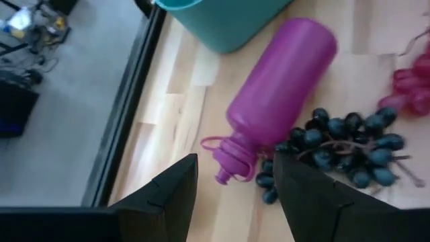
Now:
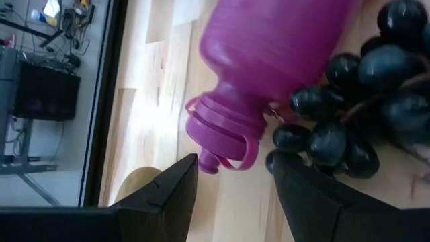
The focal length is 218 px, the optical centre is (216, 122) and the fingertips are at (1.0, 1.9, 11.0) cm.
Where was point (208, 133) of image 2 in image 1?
[228, 159]
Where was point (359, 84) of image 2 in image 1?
[304, 143]
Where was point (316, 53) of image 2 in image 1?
[286, 126]
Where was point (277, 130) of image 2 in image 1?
[264, 162]
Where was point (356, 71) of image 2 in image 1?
[303, 136]
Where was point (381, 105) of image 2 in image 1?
[311, 154]
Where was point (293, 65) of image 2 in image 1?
[277, 131]
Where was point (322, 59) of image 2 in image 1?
[288, 127]
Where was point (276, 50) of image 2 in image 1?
[270, 124]
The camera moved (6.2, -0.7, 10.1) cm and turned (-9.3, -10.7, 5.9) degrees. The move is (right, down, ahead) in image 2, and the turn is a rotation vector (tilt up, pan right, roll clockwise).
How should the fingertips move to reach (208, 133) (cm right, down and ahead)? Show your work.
Same point in image 1: (228, 159)
Lens distortion: small
With the camera's turn undone = (228, 159) rotated by (9.3, 10.7, -5.9) degrees = (271, 120)
Shift in x = 271 - 208 = 63 px
Pixels from centre = 271 - 216 = 55 px
Depth = (focal length * move right - pixels from centre * move ahead) / shift = (218 * 6.2 - 55 * 10.1) / 63 = (1351.6 - 555.5) / 63 = 796.1 / 63 = 12.6 cm
Right of the camera = (x - centre x) * depth / focal length = (208 - 216) * 12.6 / 218 = -0.5 cm
Down from the camera = (y - centre y) * depth / focal length = (133 - 122) * 12.6 / 218 = 0.6 cm
Offset = (right, down, depth) - fingertips = (-0.5, 0.6, 12.6) - (1.0, 1.9, 11.0) = (-1.5, -1.3, 1.6) cm
If I closed now, would that point be between the fingertips? no
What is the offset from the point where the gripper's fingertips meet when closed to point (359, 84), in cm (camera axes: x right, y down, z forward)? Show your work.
Same point in image 1: (304, 143)
Lens distortion: small, but the shift is too small to rely on once the turn is undone
Estimated depth: about 10.1 cm
Right of the camera = (x - centre x) * depth / focal length = (359 - 216) * 10.1 / 218 = 6.6 cm
Down from the camera = (y - centre y) * depth / focal length = (84 - 122) * 10.1 / 218 = -1.8 cm
Offset = (right, down, depth) - fingertips = (6.6, -1.8, 10.1) - (1.0, 1.9, 11.0) = (5.6, -3.7, -0.9) cm
If I closed now, would that point be between the fingertips? no
